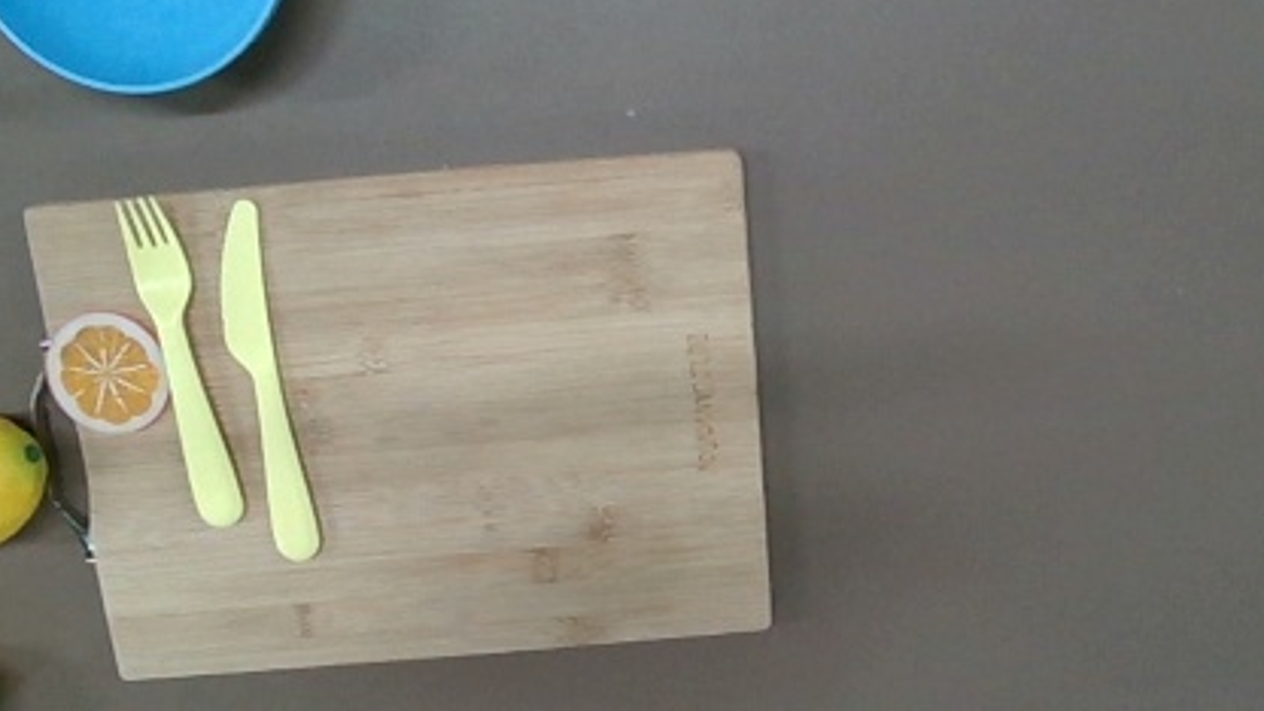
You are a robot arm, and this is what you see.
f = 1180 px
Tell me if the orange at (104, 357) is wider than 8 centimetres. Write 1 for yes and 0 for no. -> 0
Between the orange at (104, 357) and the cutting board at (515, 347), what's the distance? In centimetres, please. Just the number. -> 19.1
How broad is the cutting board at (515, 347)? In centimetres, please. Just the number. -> 32.3
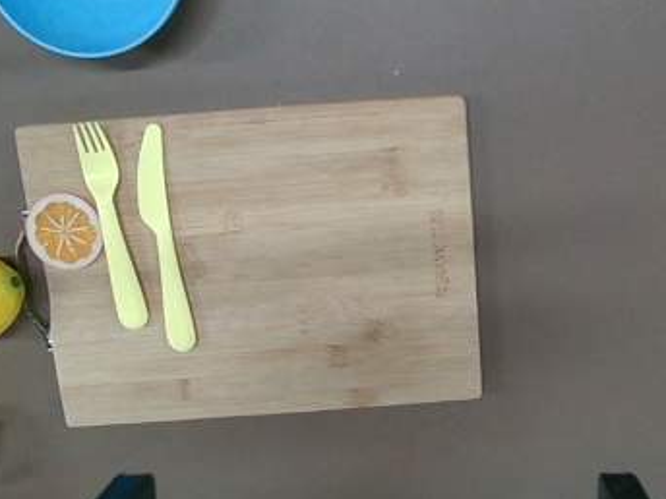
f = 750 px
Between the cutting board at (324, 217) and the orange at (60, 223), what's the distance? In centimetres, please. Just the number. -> 19.5
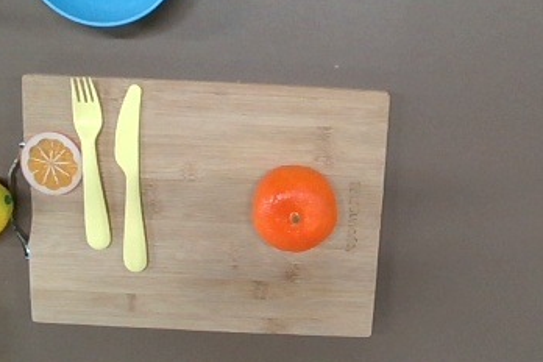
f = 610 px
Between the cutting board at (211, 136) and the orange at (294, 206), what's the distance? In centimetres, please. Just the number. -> 10.8
